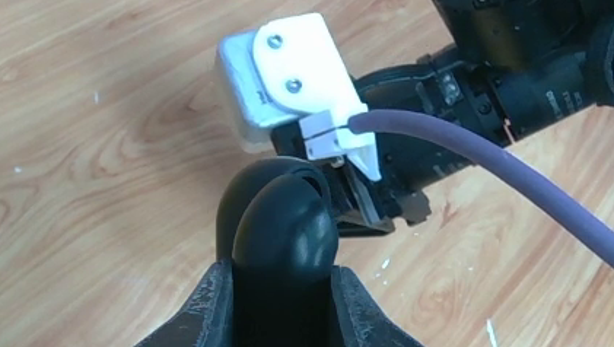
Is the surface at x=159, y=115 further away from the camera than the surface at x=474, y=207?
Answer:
no
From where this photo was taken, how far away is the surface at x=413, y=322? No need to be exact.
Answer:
about 435 millimetres
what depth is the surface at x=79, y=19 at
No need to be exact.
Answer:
about 383 millimetres
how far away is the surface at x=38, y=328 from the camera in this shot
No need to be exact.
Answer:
about 316 millimetres
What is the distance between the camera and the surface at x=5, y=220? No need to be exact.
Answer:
about 325 millimetres
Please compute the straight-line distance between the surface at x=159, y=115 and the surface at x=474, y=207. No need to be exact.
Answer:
about 257 millimetres
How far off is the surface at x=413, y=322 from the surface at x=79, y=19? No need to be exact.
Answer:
about 294 millimetres
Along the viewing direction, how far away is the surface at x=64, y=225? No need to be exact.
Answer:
about 339 millimetres
